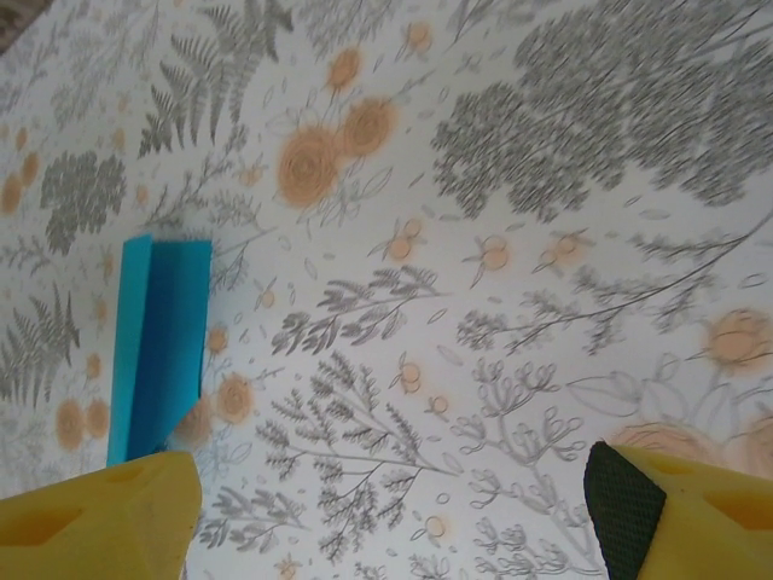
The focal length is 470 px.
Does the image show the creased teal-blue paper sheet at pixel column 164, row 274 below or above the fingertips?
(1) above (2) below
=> (1) above
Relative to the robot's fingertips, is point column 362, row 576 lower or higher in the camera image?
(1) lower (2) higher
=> (1) lower
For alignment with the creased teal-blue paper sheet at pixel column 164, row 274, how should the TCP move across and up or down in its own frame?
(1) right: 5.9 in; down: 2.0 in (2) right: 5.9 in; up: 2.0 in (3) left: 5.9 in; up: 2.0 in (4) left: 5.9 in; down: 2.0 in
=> (4) left: 5.9 in; down: 2.0 in
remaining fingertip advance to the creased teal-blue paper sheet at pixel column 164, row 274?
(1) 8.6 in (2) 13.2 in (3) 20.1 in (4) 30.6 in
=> (1) 8.6 in
